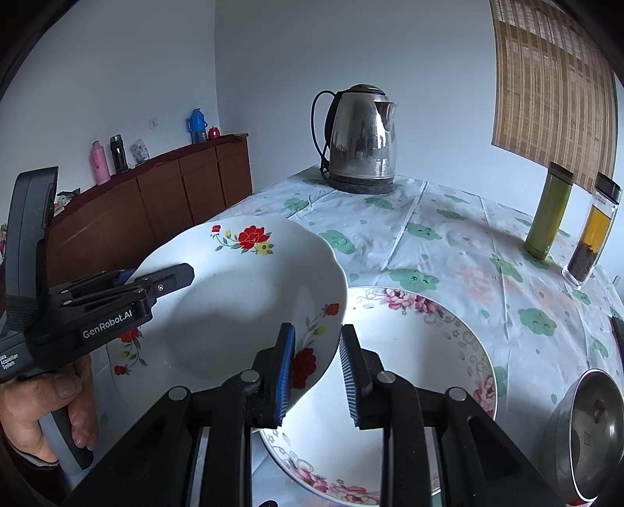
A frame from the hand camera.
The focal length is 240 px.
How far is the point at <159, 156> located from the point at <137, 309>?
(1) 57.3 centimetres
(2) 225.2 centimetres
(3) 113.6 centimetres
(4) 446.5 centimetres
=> (2) 225.2 centimetres
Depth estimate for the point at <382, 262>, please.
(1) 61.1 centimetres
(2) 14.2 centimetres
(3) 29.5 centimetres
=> (3) 29.5 centimetres
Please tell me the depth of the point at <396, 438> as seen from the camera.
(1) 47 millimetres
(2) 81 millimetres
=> (1) 47 millimetres
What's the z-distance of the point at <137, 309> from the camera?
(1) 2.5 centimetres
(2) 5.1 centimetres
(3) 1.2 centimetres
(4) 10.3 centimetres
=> (4) 10.3 centimetres
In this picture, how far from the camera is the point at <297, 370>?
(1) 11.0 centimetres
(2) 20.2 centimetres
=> (1) 11.0 centimetres
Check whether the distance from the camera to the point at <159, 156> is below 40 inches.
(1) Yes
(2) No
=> (2) No
